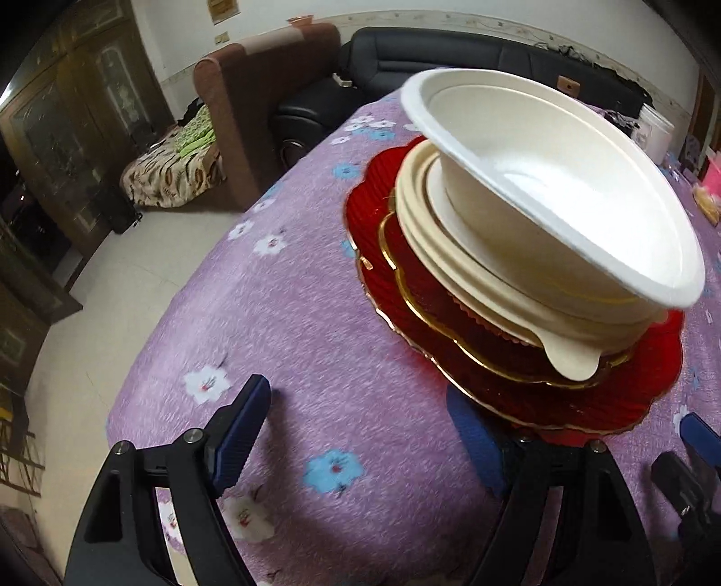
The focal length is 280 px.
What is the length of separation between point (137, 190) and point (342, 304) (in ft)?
7.74

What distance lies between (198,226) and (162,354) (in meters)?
1.67

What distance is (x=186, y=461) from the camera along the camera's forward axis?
0.06m

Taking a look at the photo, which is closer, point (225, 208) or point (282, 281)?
point (282, 281)

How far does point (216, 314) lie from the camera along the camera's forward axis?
0.475 ft

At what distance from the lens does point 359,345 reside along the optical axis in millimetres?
131

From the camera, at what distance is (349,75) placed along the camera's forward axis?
1.13 meters

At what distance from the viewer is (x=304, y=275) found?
0.15m

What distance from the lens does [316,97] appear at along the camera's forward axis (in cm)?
101.9

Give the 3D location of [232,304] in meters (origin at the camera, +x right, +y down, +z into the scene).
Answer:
(-0.073, 0.001, 0.147)

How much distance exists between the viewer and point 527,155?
4.57 inches

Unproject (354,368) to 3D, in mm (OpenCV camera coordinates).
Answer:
(-2, 30, 126)

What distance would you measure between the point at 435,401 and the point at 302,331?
72 mm

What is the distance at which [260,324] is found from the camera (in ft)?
0.46

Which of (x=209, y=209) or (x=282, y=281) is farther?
(x=209, y=209)

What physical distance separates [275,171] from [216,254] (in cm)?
129.1

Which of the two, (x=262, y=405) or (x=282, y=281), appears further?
(x=282, y=281)

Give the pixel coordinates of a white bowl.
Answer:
(563, 203)
